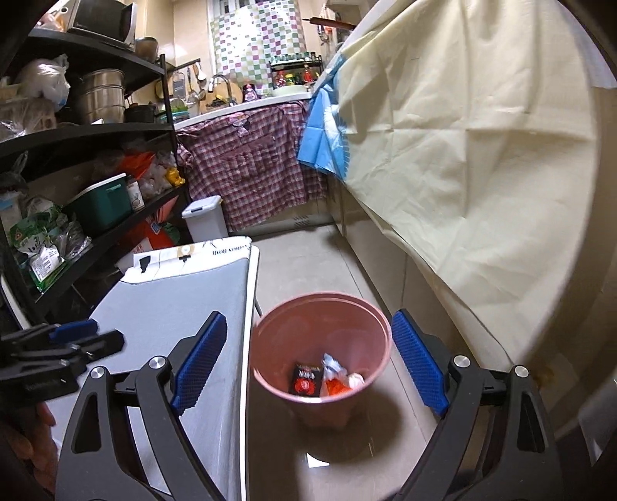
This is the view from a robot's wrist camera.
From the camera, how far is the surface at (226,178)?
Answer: 123.0 cm.
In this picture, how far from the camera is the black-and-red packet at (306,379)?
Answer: 47.7 cm.
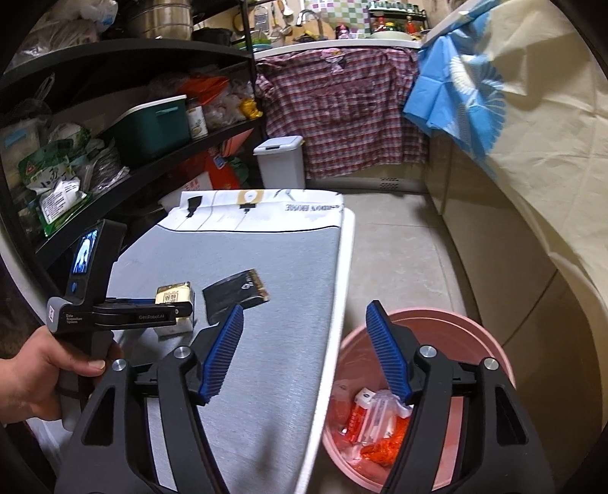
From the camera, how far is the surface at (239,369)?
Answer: 21.0 cm.
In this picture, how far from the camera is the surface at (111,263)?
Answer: 16.1 cm.
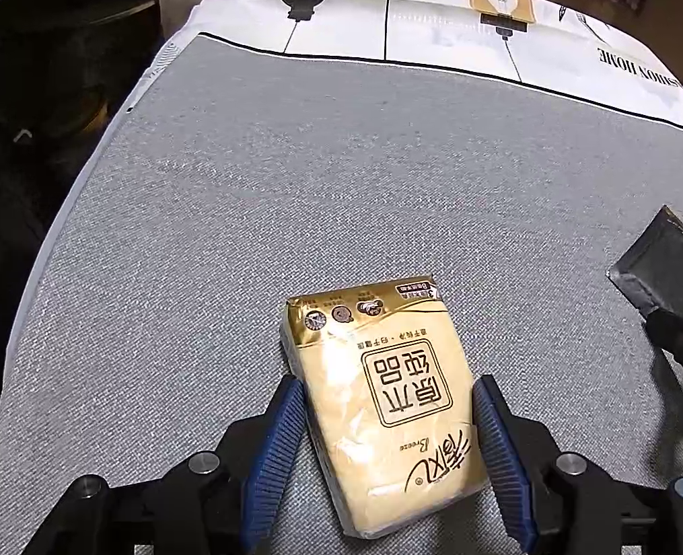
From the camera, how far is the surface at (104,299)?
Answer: 14.0 cm.
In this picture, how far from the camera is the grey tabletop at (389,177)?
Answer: 18.7 cm.
